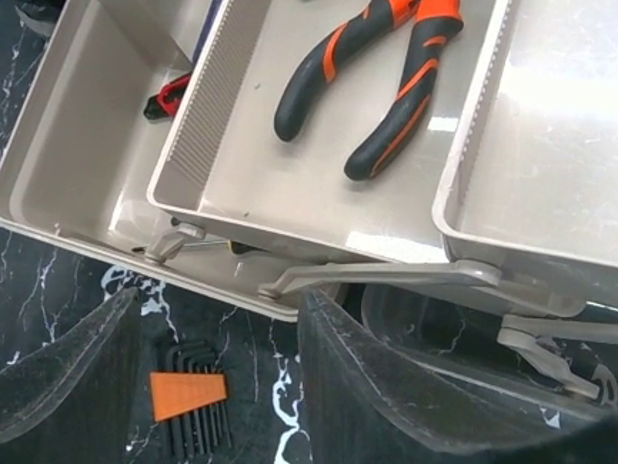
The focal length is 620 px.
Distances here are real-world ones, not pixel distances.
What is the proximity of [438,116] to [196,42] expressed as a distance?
0.845 ft

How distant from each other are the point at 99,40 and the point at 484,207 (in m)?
0.30

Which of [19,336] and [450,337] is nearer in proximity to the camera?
[450,337]

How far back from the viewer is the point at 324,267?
0.847ft

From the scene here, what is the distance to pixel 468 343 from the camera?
38.0 cm

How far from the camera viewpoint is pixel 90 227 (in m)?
0.42

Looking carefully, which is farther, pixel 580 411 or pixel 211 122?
pixel 580 411

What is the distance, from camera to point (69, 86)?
37.9 cm

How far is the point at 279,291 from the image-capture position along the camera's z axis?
0.996ft

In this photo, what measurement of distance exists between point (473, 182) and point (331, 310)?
0.10m

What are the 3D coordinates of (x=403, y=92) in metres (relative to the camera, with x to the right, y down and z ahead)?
(0.039, -0.059, 0.267)

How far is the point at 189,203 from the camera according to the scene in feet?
0.94

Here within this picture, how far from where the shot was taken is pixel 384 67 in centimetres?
29.2

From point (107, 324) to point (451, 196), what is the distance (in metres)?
0.10

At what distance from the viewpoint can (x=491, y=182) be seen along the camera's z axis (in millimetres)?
206

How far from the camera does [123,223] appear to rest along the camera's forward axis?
1.440ft

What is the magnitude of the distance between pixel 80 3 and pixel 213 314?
0.721 feet

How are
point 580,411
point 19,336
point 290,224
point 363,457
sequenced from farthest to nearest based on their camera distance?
point 19,336 > point 580,411 > point 290,224 > point 363,457

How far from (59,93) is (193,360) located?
7.54 inches

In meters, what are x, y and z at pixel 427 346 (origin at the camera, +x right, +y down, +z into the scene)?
(0.069, 0.068, 0.384)

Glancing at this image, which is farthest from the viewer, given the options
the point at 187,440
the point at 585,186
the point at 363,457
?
the point at 187,440

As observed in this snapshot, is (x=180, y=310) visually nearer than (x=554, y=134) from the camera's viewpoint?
No

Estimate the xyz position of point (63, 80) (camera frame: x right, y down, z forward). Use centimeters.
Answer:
(-15.6, -9.6, 37.4)
